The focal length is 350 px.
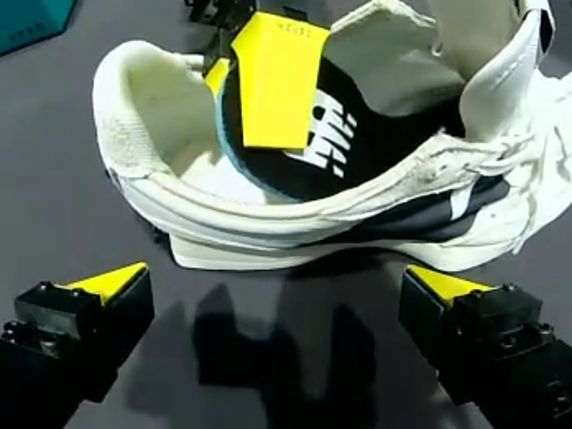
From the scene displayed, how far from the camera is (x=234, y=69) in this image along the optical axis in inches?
4.02

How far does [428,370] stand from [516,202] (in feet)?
0.343

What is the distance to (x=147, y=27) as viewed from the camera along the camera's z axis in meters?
0.256

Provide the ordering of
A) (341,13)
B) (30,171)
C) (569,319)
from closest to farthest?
(569,319)
(30,171)
(341,13)

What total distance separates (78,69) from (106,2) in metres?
0.094

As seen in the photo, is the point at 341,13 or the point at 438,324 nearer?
the point at 438,324

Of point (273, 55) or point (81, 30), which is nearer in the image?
point (273, 55)

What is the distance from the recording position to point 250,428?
0.170m

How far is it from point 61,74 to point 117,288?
10.36 inches

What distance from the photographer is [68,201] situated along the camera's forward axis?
212 millimetres

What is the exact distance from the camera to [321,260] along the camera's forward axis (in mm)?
197

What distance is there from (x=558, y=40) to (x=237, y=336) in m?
0.386

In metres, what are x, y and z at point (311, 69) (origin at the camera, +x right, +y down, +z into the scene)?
(0.007, -0.042, 0.095)

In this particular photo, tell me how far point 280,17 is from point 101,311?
91 millimetres

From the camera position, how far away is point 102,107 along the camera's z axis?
0.098 m

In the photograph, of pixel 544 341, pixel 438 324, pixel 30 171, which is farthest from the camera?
pixel 30 171

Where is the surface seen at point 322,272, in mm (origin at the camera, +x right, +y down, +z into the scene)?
(21, 33, 195)

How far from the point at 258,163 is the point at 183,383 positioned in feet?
0.472

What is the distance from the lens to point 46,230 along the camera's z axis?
0.206 m

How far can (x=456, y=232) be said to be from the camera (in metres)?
0.152

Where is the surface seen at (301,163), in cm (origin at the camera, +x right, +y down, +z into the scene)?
(0.5, -1.7, 11.5)

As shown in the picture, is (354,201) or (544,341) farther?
(354,201)

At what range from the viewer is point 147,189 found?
0.376 ft
